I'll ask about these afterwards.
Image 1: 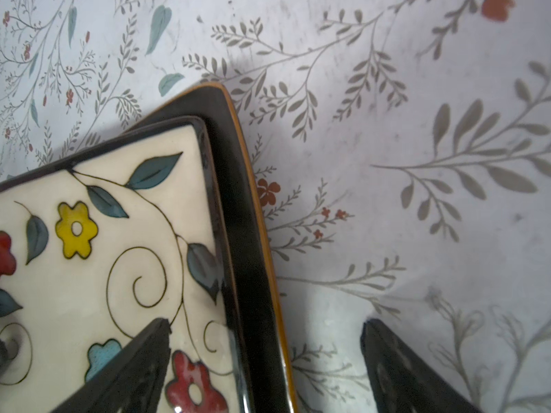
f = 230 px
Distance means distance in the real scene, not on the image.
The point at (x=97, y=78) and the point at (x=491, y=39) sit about 24.7 centimetres from each other.
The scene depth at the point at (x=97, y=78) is 18.1 centimetres.
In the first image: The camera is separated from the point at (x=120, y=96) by 16.8 centimetres.
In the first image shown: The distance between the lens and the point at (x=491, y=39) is 8.3 centimetres.
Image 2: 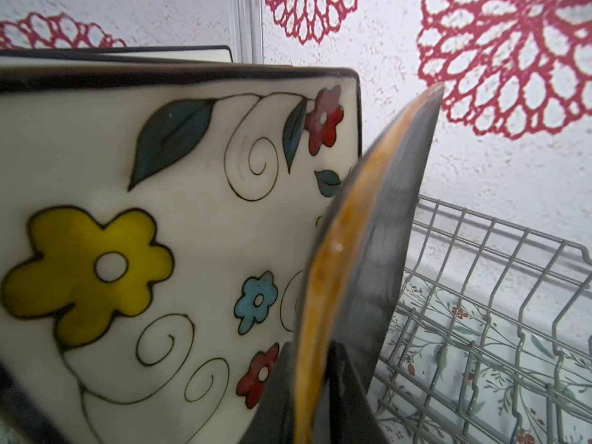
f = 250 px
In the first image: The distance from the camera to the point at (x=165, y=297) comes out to 11.6 centimetres.
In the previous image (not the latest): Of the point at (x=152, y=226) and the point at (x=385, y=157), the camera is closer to the point at (x=385, y=157).
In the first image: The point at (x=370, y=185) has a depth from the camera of 10.0 centimetres.
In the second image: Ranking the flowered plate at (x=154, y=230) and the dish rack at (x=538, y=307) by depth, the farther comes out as the dish rack.
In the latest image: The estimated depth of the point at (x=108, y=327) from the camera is 9.9 centimetres.
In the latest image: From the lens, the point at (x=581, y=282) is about 23.4 centimetres away.
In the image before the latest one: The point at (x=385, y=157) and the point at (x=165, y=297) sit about 12.1 centimetres from each other.
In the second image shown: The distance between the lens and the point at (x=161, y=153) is 9.8 centimetres.
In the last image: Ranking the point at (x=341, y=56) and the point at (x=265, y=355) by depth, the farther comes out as the point at (x=341, y=56).
